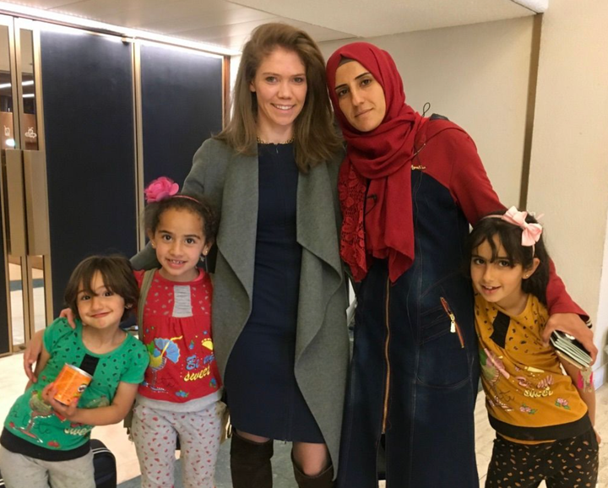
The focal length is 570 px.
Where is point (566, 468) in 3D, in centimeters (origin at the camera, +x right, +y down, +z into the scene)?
(67, 58, 145)

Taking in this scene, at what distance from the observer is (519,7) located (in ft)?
8.16

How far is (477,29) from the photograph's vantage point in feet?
9.13

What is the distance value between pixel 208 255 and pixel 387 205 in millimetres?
559

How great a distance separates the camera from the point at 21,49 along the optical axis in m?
3.23

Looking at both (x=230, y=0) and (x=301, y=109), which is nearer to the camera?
(x=301, y=109)

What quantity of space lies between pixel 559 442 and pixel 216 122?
348cm

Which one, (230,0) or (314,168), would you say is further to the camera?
(230,0)

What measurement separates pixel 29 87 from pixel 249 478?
2.74m

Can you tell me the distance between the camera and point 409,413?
1403 millimetres

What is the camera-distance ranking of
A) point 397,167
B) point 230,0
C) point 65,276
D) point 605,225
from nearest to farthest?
point 397,167, point 230,0, point 605,225, point 65,276

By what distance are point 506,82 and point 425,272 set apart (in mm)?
1782

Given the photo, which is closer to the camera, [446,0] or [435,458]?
[435,458]

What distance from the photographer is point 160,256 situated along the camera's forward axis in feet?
4.83

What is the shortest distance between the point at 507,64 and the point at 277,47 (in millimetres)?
1696

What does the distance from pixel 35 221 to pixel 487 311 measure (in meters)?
2.82

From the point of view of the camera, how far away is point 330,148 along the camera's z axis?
1.51 meters

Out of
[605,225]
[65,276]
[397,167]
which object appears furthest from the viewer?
[65,276]

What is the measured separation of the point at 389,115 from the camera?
1.38 meters

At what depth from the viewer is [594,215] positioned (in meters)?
2.61

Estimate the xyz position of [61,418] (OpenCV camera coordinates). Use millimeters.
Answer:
(-584, 419, 1361)

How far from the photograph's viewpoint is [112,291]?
1420mm

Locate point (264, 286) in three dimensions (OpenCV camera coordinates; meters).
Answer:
(-0.10, 0.11, 1.46)
